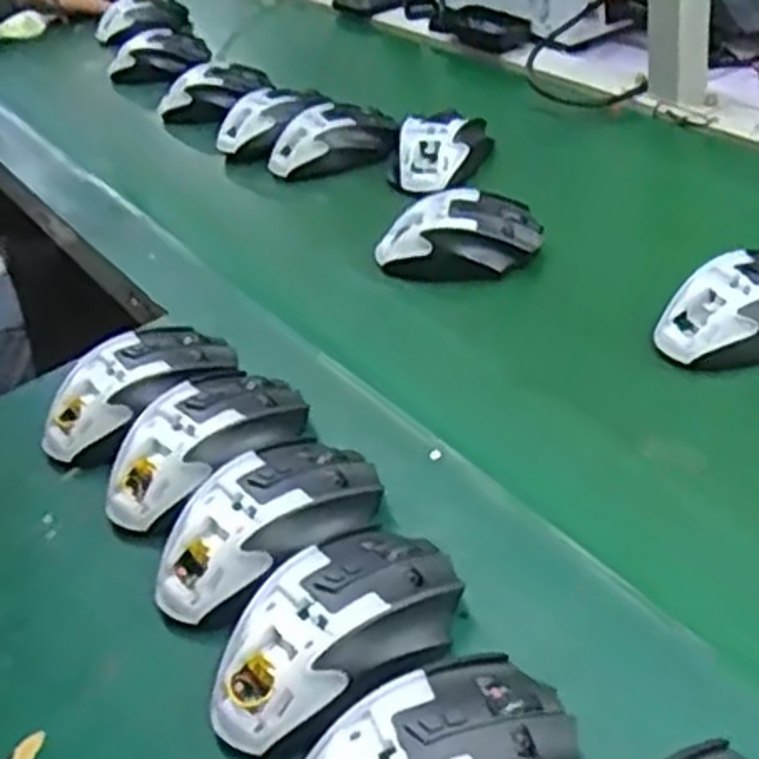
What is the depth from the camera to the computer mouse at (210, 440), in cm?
52.5
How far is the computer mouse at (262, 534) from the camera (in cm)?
46.6
